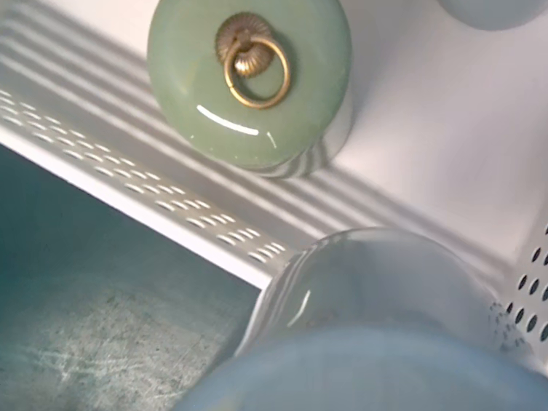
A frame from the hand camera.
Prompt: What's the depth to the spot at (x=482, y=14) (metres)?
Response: about 0.245 meters

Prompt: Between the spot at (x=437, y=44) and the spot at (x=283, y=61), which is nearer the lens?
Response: the spot at (x=283, y=61)

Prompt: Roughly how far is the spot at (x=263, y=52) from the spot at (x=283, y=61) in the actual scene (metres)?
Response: about 0.008 meters

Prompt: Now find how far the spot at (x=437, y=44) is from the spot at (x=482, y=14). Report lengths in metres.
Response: about 0.029 meters

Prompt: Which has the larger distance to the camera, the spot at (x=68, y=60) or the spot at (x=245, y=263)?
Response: the spot at (x=68, y=60)

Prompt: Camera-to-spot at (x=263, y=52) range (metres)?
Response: about 0.187 meters

